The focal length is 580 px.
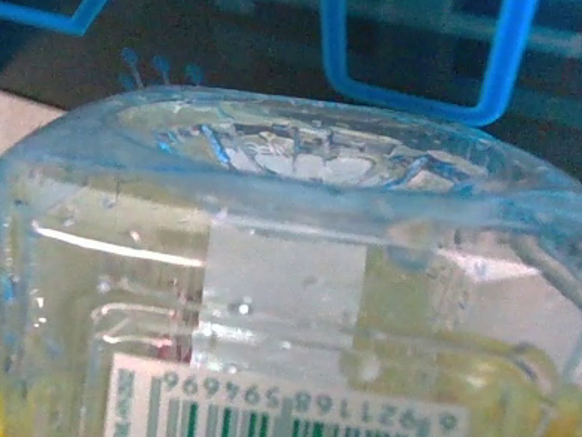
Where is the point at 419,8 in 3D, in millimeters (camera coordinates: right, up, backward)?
(81, 133, -366)

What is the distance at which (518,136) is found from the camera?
1.376 feet

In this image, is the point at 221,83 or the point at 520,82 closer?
the point at 520,82

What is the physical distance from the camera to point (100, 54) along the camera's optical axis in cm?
55.2

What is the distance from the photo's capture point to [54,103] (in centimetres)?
67.5

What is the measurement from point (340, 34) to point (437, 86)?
7.7 cm

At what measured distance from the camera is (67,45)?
563 millimetres

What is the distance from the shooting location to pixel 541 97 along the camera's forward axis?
0.386 meters

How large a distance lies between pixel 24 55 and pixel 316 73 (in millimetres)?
367

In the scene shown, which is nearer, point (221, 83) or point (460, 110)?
point (460, 110)

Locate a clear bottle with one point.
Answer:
[315,315]

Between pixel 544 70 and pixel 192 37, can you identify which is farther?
pixel 192 37

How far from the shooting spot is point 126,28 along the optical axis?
0.502 metres

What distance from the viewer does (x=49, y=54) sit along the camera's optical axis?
23.30 inches

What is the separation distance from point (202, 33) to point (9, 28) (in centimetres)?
26.0

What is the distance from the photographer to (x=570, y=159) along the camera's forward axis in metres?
0.420

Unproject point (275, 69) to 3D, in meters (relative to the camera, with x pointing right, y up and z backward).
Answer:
(-0.013, 0.122, -0.468)

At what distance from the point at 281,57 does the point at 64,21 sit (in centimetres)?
23.4
